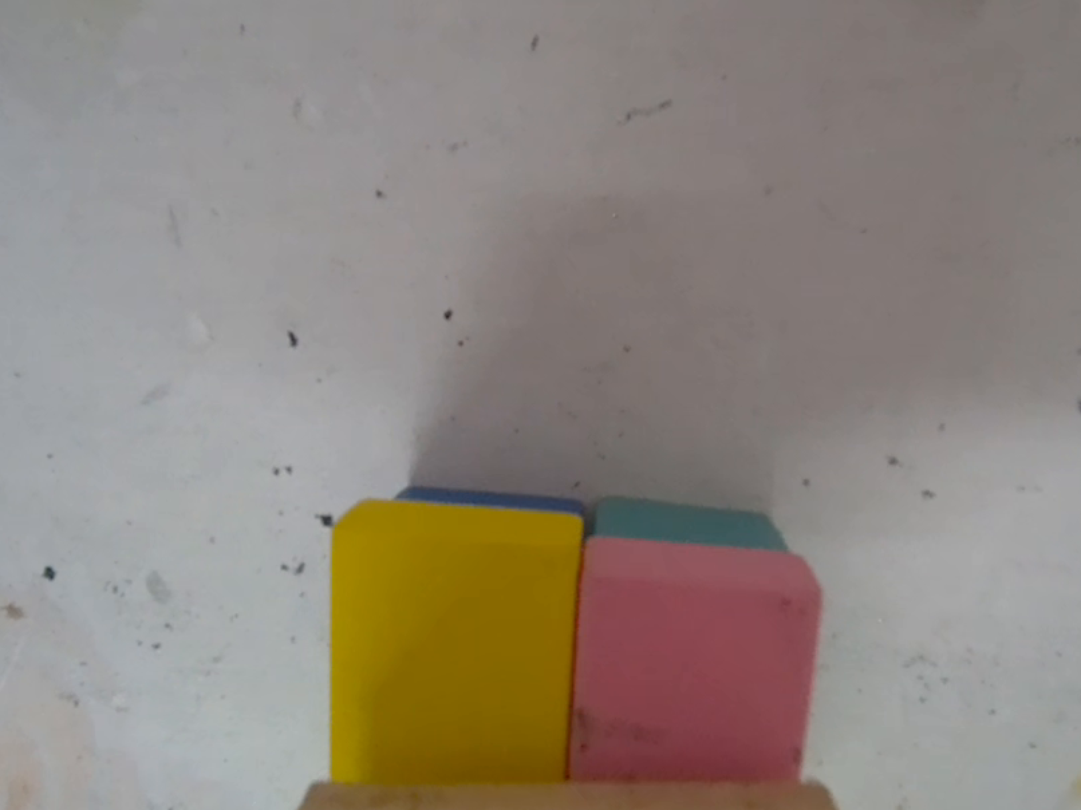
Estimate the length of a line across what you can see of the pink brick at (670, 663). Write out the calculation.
Physical span ≈ 2.8 cm
Endpoints: (576, 657), (813, 673)
Apparent span = √((813 − 576)² + (673 − 657)²) = 238 px
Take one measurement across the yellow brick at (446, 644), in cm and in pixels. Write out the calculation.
Physical span ≈ 3.0 cm
Endpoints: (331, 639), (573, 651)
Apparent span = √((573 − 331)² + (651 − 639)²) = 242 px
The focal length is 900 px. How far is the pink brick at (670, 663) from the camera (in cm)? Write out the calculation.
Depth = focal length × physical span ÷ apparent span = 900 × 2.8 ÷ 238 = 10.6 cm
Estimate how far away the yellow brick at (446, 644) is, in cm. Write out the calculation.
Depth = focal length × physical span ÷ apparent span = 900 × 3.0 ÷ 242 = 11.2 cm
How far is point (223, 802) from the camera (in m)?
0.167
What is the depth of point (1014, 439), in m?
0.144
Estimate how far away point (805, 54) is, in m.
0.134
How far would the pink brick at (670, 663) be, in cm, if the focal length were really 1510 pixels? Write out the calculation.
Depth = focal length × physical span ÷ apparent span = 1510 × 2.8 ÷ 238 = 17.8 cm
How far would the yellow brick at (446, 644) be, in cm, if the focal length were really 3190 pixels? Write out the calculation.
Depth = focal length × physical span ÷ apparent span = 3190 × 3.0 ÷ 242 = 39.5 cm
